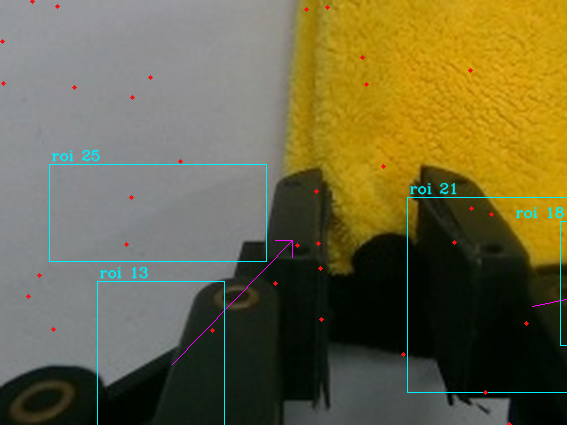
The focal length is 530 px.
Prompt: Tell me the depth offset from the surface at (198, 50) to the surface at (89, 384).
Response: My estimate is -0.075 metres.

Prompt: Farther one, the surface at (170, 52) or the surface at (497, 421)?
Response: I think the surface at (170, 52).

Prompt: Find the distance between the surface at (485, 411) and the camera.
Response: About 0.104 metres from the camera.

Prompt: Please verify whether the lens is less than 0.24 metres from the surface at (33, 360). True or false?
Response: true

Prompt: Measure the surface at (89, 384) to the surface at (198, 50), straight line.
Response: 0.097 metres

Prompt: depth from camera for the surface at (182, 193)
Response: Depth: 0.121 metres.

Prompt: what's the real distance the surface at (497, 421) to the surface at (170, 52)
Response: They're about 0.113 metres apart.

